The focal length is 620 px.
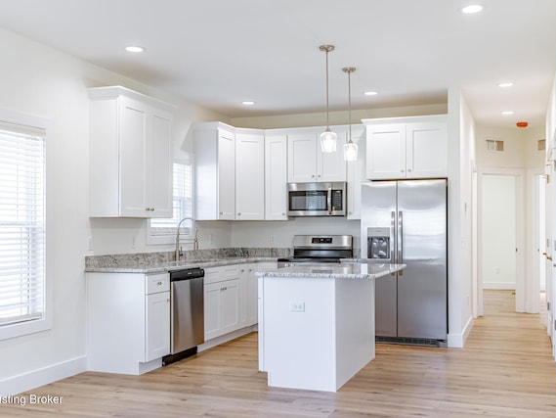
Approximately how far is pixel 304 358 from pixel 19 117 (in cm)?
283

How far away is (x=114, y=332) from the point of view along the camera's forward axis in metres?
5.31

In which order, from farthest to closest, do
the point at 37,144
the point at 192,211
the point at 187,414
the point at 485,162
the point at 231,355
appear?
the point at 485,162, the point at 192,211, the point at 231,355, the point at 37,144, the point at 187,414

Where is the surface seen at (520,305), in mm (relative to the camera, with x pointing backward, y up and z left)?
(-9300, -1439, -3604)

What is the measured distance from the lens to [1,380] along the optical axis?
4442mm

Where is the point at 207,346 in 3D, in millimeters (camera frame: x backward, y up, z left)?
(-6401, -1415, 728)

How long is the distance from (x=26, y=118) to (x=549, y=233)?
5.45m

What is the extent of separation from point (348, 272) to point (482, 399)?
1322 mm

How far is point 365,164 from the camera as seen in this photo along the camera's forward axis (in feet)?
23.7

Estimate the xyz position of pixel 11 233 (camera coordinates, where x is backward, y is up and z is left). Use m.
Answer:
(-4.59, -0.18, 1.99)

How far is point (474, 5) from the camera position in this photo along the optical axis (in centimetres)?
414

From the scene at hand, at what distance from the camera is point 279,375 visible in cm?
483

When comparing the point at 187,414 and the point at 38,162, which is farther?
the point at 38,162

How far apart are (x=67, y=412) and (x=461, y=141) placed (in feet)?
15.7

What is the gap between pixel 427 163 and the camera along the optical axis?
22.3 ft

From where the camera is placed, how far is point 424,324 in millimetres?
6653

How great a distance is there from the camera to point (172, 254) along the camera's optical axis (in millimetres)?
6775

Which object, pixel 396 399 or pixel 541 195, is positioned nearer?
pixel 396 399

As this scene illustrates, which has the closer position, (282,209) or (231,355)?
(231,355)

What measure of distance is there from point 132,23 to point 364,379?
331 centimetres

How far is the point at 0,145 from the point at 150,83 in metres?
2.09

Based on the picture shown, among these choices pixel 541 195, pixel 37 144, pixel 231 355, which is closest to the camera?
pixel 37 144

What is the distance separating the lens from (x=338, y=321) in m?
4.77
